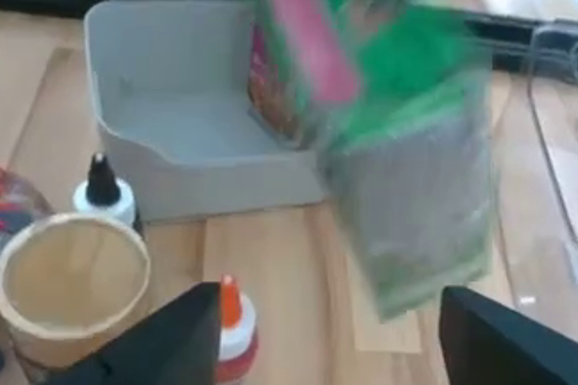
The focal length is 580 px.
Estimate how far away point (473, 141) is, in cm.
13.1
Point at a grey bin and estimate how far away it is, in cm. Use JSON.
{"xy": [143, 81], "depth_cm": 43.4}
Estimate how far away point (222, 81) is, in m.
0.46
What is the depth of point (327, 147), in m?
0.13
